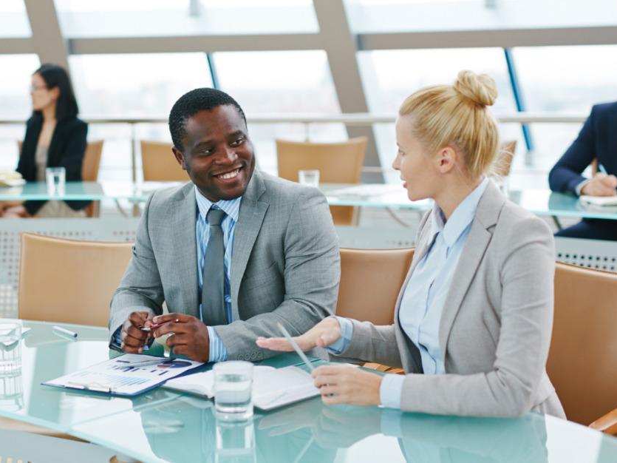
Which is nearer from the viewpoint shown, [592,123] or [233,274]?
[233,274]

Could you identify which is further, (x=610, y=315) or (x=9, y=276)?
(x=9, y=276)

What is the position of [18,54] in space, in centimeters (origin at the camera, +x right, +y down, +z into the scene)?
(-268, -164, 789)

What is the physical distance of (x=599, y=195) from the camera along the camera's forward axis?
11.5ft

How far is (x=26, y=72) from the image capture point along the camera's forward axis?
8.81 m

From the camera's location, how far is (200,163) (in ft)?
6.57

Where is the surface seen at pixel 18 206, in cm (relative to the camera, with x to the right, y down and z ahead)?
(-151, -13, 443)

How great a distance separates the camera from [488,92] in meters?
1.65

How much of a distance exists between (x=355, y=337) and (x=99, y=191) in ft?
8.17

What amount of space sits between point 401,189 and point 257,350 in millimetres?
2411

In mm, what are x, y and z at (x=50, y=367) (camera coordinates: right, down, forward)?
(-522, 275, 1727)

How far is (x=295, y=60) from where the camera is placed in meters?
7.84

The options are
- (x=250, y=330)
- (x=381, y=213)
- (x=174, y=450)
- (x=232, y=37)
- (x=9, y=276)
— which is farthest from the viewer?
(x=232, y=37)

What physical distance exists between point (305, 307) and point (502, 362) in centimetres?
61

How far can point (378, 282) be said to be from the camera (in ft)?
7.30

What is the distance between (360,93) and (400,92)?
0.60 meters

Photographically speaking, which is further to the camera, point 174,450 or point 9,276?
point 9,276

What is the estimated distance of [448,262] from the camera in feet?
5.60

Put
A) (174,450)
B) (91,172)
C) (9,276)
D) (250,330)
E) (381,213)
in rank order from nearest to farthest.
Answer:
(174,450) < (250,330) < (9,276) < (91,172) < (381,213)

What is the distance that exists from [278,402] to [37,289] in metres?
1.24

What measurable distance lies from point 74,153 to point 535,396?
3.52m

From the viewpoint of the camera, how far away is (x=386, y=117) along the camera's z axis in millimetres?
5525

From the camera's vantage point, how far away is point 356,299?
2248mm
